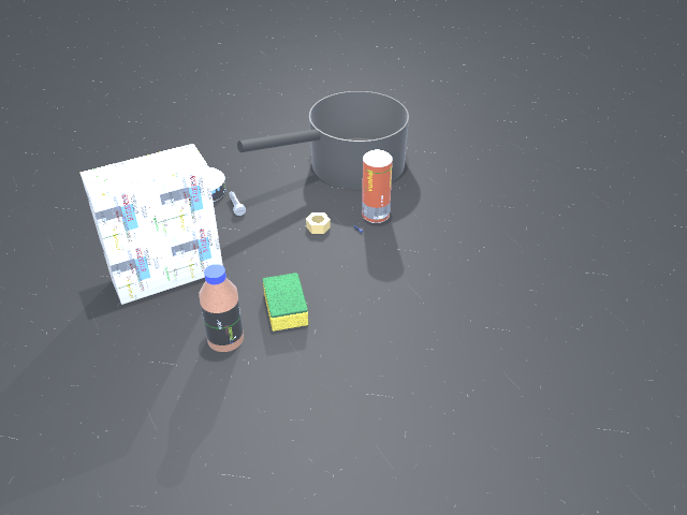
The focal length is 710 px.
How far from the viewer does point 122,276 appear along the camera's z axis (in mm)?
1150

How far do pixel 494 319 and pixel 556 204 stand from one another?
0.355m

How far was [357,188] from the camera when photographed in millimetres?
1424

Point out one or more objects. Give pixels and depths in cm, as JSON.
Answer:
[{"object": "sponge", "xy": [286, 302], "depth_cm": 113.6}, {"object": "nut", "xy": [318, 223], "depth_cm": 131.3}, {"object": "can", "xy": [377, 186], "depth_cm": 128.5}, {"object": "box", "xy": [155, 220], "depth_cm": 111.6}]

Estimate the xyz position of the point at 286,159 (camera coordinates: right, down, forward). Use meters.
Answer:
(-0.122, -0.208, 1.512)

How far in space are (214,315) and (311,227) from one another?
0.324 m

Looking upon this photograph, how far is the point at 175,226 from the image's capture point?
1141mm

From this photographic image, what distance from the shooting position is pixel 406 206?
1385 millimetres

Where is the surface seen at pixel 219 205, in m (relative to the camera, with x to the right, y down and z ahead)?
(-0.241, -0.101, 1.390)

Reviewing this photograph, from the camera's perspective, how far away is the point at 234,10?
2116 millimetres

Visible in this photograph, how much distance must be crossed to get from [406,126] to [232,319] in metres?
0.562

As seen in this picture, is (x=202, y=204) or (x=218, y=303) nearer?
(x=218, y=303)

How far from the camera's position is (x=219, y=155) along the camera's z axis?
1.525m

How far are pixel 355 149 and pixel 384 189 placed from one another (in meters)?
0.118

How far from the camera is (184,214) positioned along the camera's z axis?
1.134m

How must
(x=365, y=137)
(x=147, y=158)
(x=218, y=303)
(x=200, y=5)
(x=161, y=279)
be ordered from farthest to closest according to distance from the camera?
(x=200, y=5) → (x=365, y=137) → (x=161, y=279) → (x=147, y=158) → (x=218, y=303)

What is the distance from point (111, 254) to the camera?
1115mm

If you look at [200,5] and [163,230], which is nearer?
[163,230]
